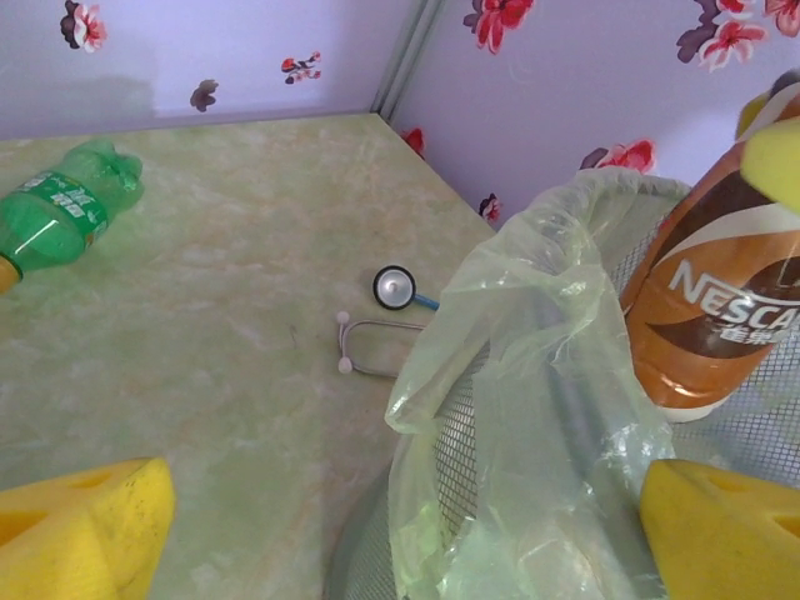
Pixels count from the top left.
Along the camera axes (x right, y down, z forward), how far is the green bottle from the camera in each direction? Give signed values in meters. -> -0.248, -0.064, 0.354
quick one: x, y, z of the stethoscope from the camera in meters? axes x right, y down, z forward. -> -0.007, -0.016, 0.505
